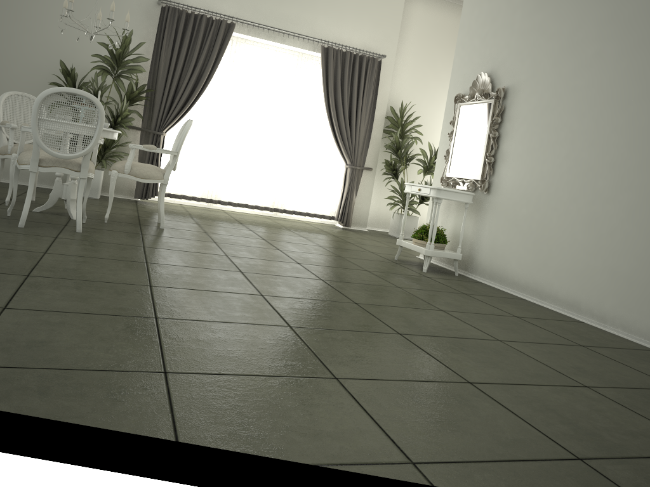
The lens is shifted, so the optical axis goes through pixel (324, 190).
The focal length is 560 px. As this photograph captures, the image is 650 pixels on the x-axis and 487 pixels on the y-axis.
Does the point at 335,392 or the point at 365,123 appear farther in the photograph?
the point at 365,123

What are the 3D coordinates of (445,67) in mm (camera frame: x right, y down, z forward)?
(2004, -2041, 9288)

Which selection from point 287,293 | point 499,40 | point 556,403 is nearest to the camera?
point 556,403

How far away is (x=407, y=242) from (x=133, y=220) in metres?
2.70

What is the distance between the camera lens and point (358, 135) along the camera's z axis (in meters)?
8.28

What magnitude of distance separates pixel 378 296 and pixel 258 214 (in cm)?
485

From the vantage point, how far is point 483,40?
18.9 ft

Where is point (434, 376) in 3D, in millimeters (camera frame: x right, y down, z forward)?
(444, 754, 2271)

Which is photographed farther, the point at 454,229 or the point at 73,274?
the point at 454,229

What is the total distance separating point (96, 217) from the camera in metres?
5.22

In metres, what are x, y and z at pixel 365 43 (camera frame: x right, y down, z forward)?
(0.62, -2.22, 8.46)

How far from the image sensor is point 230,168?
7.83 m

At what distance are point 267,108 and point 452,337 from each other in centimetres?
556

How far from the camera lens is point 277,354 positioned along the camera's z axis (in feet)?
7.29

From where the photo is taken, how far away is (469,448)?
167 cm

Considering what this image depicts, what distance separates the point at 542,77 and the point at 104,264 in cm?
381

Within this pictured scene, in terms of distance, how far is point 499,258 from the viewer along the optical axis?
5023mm

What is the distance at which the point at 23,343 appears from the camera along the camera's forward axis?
6.25ft

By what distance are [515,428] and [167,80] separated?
21.2 ft

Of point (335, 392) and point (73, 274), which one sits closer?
point (335, 392)

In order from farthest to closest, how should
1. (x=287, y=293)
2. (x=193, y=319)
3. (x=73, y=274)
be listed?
(x=287, y=293) → (x=73, y=274) → (x=193, y=319)

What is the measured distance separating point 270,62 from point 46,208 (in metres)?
3.97

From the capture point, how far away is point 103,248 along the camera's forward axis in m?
3.81
